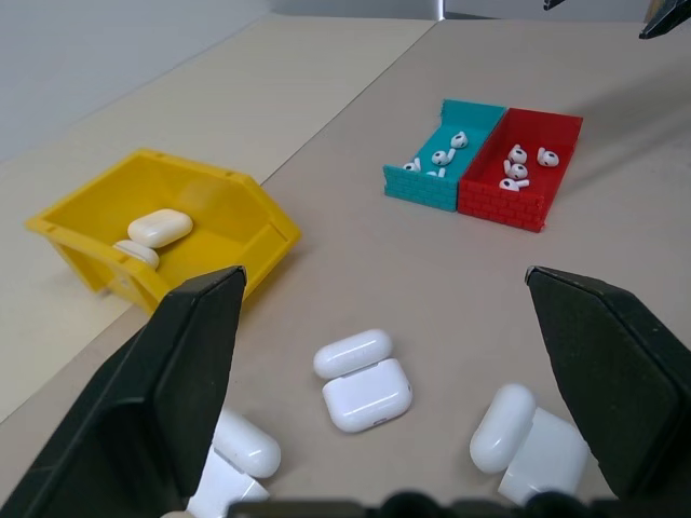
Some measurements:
What's farther from the viewpoint: the spot at (313,326) or the spot at (191,362)?
Answer: the spot at (313,326)
How far is the spot at (549,278) from me, looking through this camera?
Answer: 9.3 cm
depth of the spot at (431,381)
Answer: 24.9 cm
How far apart, point to point, are the spot at (191,362) and the spot at (268,298)?
Answer: 24.9 cm
If you stretched a string from the spot at (549,278) straight to the spot at (431,381), how long would it be?
Answer: 17.0 cm
what depth is the spot at (190,266) at
Answer: 34.8 cm
What's nearer the camera in this picture, the spot at (268,298) or the spot at (561,300)?
Answer: the spot at (561,300)
